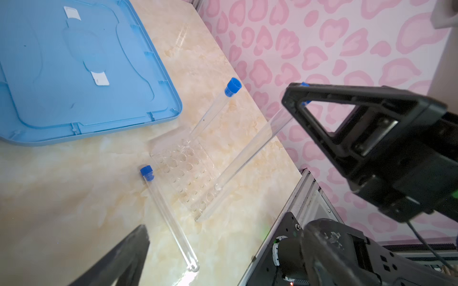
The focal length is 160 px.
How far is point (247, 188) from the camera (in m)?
0.360
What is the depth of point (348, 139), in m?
0.126
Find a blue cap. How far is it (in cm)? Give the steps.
Position in the image: (234, 84)
Edges: (226, 95), (238, 80)
Apparent span = sqrt((238 - 226)^2 + (95 - 80)^2) = 19 px
True span ≈ 2.3 cm
Distance from the camera = focal length * true span / apparent span = 160 * 2.3 / 19 = 19.4 cm
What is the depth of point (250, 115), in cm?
49.7
